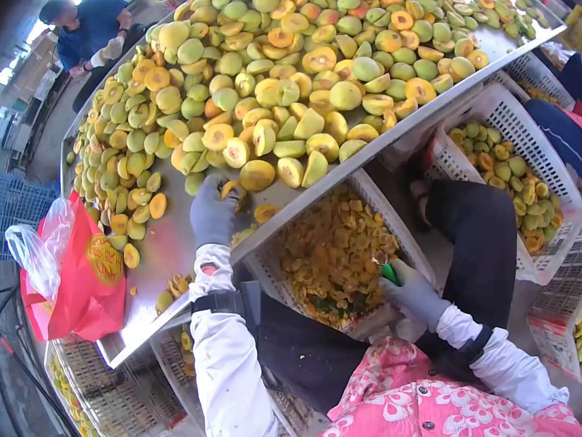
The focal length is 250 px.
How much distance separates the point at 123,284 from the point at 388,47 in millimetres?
869

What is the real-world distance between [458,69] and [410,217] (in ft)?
1.456

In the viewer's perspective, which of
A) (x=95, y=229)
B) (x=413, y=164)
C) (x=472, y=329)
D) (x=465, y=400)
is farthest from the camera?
(x=413, y=164)

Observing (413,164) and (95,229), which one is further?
(413,164)

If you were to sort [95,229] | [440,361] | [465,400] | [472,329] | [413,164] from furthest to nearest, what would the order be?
[413,164]
[95,229]
[440,361]
[472,329]
[465,400]

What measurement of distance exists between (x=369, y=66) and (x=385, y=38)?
0.121m

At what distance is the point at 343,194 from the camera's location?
721 millimetres

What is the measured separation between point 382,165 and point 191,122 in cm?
58.5

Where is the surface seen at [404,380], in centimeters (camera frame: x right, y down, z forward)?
(18.8, 27.1, 31.4)

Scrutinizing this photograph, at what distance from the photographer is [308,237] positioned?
71.4cm

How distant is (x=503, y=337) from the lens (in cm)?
22.4

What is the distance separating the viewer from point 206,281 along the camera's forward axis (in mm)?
322

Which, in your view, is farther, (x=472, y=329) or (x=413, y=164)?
(x=413, y=164)

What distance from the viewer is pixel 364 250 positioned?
1.985 feet

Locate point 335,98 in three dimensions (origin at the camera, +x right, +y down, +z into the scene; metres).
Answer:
(0.078, -0.223, 0.410)

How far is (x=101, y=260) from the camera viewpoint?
43.2 cm

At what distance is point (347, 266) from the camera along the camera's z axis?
60.3 centimetres

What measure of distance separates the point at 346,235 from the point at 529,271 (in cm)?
54.0

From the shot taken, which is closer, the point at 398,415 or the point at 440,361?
the point at 398,415

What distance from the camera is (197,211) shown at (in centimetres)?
39.5

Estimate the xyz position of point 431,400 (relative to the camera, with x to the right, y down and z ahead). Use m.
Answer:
(0.177, 0.234, 0.212)

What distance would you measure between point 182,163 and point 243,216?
0.563ft

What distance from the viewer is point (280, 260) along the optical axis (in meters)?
0.750
